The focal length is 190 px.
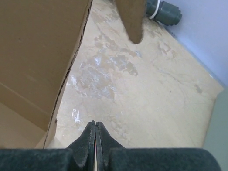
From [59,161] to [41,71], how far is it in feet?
0.539

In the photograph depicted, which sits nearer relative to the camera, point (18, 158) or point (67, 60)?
point (18, 158)

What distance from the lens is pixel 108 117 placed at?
0.336 m

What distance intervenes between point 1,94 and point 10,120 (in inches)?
1.75

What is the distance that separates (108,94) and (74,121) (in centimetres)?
8.6

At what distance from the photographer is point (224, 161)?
26.5cm

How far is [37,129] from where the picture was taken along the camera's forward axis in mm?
284

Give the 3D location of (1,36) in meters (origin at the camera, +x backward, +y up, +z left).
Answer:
(-0.170, 0.046, 0.107)

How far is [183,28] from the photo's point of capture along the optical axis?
1.729 ft

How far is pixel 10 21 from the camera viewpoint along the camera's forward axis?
0.151m

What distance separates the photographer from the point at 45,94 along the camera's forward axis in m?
0.208

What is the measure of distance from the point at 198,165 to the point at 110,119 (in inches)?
12.07

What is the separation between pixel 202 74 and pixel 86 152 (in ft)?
1.506

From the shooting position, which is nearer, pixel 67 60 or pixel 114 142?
pixel 114 142

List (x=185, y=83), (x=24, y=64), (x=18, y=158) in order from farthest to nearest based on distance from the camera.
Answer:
1. (x=185, y=83)
2. (x=24, y=64)
3. (x=18, y=158)

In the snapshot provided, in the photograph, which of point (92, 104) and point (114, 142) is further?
point (92, 104)

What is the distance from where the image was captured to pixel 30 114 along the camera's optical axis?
26.8 cm

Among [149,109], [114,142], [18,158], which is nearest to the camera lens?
[18,158]

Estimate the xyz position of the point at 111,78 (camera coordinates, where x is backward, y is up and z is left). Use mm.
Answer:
(-383, 13, 6)

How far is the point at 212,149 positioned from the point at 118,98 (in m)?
0.176

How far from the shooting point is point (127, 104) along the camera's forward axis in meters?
0.363

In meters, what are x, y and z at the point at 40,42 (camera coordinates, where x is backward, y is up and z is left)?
(-0.153, 0.036, 0.061)

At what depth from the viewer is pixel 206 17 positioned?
1.569ft
